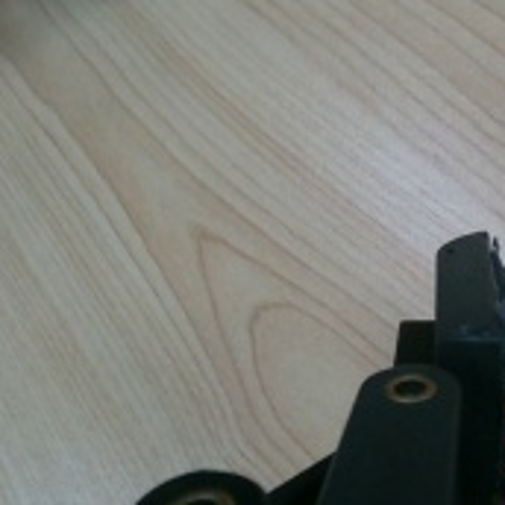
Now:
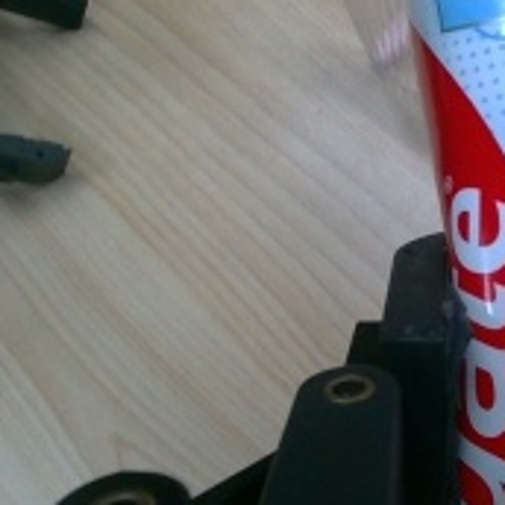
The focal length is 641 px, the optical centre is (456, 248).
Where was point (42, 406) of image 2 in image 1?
[105, 194]
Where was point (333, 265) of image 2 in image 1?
[503, 21]
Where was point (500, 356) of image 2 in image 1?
out of view
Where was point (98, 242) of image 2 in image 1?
[193, 14]
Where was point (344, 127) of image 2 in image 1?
out of view
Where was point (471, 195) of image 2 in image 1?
moved
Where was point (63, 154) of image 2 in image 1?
out of view
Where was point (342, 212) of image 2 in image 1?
out of view
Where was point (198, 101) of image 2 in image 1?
out of view
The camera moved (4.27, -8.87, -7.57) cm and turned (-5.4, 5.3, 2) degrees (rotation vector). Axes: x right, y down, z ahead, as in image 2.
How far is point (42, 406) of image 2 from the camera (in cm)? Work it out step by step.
Same point in image 1: (105, 194)
Lens distortion: small
Without the rotation = (105, 194) rotated by (5.4, -5.3, -2) degrees = (16, 142)
Disparity in y = 142 - 406 = -264 px
Pixels from centre = 142 - 248 = -106 px
Depth = (focal length × move down - pixels from centre × move ahead) / disparity = (641 × (-8.87) - (-106) × (-7.57)) / (-264) = (-5685.67 - 802.42) / (-264) = -6488.09 / (-264) = 24.6 cm
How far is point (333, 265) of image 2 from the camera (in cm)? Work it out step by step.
Same point in image 1: (503, 21)
Lens distortion: small
Without the rotation = (503, 21) rotated by (5.4, -5.3, -2) degrees = (435, -50)
Disparity in y = -50 - 265 = -315 px
Pixels from centre = -50 - 248 = -298 px
Depth = (focal length × move down - pixels from centre × move ahead) / disparity = (641 × (-8.87) - (-298) × (-7.57)) / (-315) = (-5685.67 - 2255.86) / (-315) = -7941.53 / (-315) = 25.2 cm
